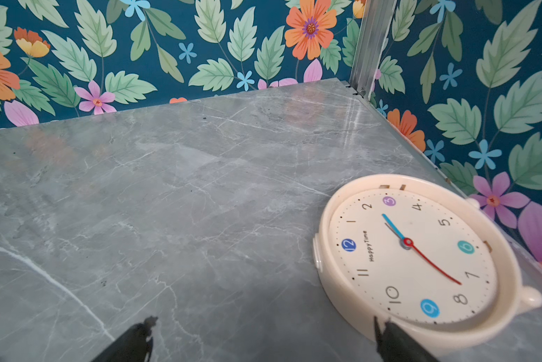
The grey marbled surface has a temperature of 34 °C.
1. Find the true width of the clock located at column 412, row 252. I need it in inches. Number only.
4.9
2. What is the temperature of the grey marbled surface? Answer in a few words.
34 °C
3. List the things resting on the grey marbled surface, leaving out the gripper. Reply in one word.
clock
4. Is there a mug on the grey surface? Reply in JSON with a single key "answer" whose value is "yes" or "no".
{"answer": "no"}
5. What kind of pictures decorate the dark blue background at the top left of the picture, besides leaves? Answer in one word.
flowers
